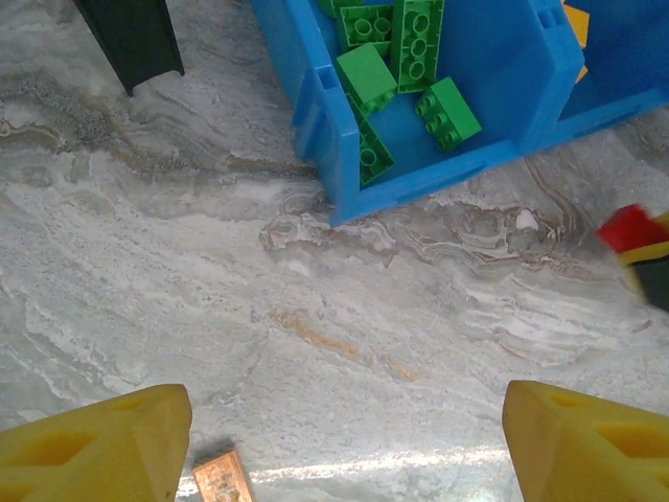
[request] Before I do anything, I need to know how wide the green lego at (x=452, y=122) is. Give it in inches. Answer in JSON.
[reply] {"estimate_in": 1.4}
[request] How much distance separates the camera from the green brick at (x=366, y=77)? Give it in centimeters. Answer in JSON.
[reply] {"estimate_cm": 29.7}
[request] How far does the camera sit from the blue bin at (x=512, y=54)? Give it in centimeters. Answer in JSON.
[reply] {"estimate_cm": 26.5}
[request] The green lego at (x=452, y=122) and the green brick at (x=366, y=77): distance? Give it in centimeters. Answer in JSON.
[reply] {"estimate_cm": 7.2}
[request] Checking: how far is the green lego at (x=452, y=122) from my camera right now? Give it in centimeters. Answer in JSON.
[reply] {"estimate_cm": 30.8}
